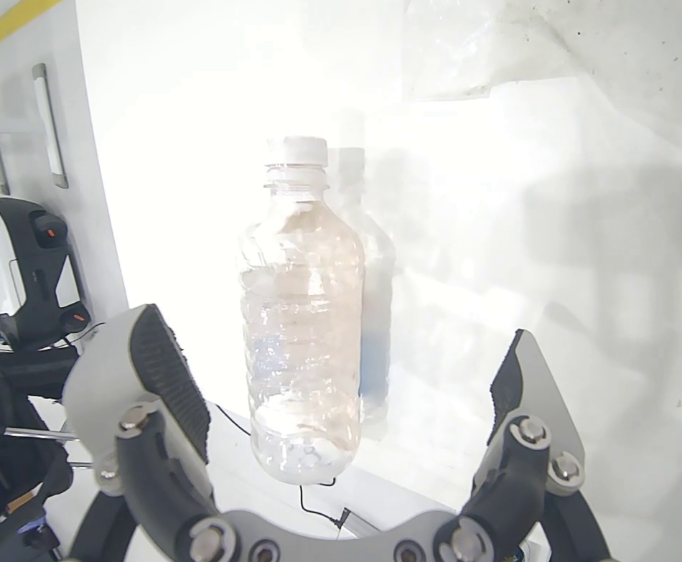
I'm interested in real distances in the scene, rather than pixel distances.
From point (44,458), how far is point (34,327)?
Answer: Roughly 56.2 cm in a straight line.
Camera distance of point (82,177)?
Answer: 137.6 cm, roughly.
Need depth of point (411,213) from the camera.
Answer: 17.6 cm, roughly.
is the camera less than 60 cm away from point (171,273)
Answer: yes
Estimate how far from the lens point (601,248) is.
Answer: 13.9 cm or so.
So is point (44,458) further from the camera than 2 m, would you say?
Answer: no
